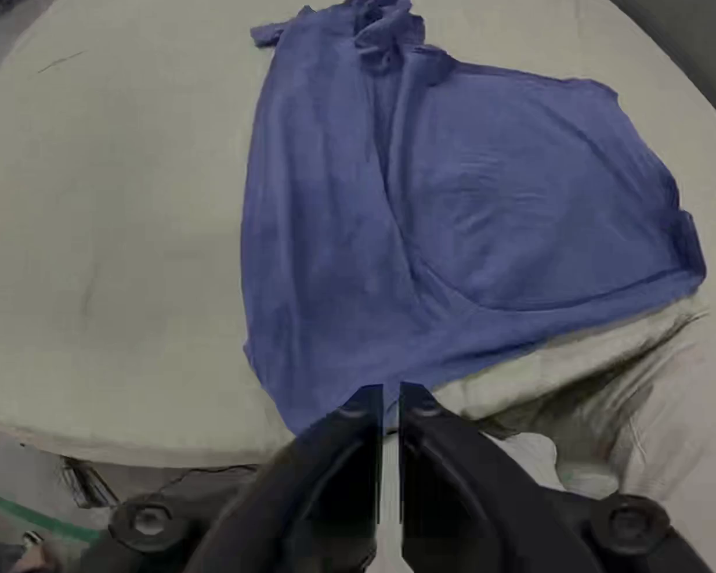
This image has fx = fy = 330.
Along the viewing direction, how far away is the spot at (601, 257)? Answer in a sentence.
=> The distance from the camera to the spot at (601, 257) is 26.6 centimetres.
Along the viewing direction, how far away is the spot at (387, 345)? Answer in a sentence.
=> The distance from the camera to the spot at (387, 345) is 22.5 centimetres.
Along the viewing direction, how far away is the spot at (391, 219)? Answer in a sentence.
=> The distance from the camera to the spot at (391, 219) is 24.9 centimetres.
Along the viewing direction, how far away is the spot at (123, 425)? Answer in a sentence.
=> The distance from the camera to the spot at (123, 425) is 20.5 centimetres.
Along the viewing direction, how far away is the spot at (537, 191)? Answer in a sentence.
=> The distance from the camera to the spot at (537, 191) is 28.3 centimetres.
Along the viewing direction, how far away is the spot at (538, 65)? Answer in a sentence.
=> The distance from the camera to the spot at (538, 65) is 37.8 centimetres.
